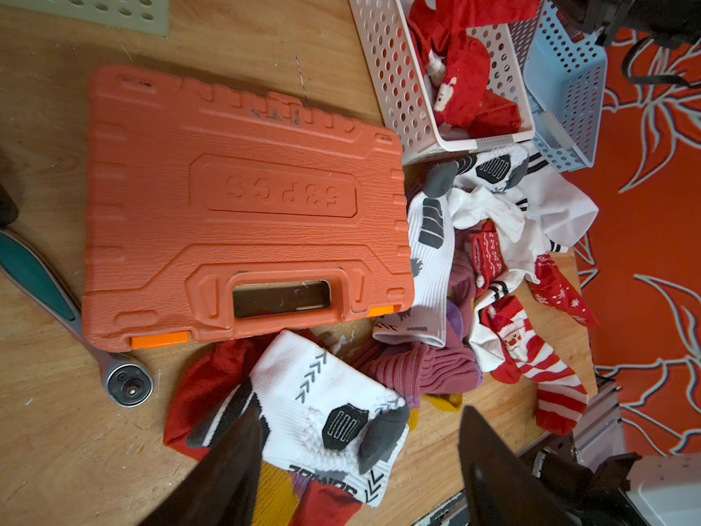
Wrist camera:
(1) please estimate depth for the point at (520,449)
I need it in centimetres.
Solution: Looks like 45.4 centimetres.
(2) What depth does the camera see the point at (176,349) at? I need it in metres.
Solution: Estimated at 0.253 metres.
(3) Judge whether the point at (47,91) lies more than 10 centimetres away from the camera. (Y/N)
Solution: Y
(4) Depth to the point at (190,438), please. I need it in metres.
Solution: The camera is 0.210 metres from the point at (190,438).
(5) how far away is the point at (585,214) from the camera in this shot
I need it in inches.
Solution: Estimated at 17.6 inches.
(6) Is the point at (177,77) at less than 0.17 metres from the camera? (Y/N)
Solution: N
